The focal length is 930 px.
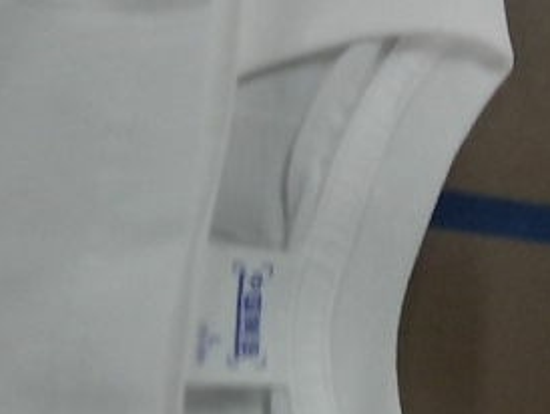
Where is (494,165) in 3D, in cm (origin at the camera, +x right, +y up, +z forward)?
(5.5, 1.0, 22.9)

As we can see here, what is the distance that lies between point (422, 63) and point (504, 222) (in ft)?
0.146

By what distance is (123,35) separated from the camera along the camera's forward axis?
21.7 cm

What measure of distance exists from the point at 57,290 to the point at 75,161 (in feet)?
0.093

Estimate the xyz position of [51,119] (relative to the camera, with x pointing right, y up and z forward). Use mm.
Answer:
(-48, 19, 214)

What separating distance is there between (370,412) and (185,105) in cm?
8.3

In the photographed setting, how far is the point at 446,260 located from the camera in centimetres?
22.5

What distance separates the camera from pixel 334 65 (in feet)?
0.721

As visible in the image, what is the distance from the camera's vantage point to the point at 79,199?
212 millimetres

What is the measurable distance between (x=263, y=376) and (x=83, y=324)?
4.1cm

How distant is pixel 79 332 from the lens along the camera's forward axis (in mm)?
208

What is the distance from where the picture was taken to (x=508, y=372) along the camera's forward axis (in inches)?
8.76

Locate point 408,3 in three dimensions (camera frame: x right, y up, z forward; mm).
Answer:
(32, 49, 221)

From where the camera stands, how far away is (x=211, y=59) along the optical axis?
21.8 cm

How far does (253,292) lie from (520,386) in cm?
7.0

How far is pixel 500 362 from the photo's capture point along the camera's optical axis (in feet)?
0.730

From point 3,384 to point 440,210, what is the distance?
4.17 inches

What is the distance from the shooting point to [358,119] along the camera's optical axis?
8.63 inches
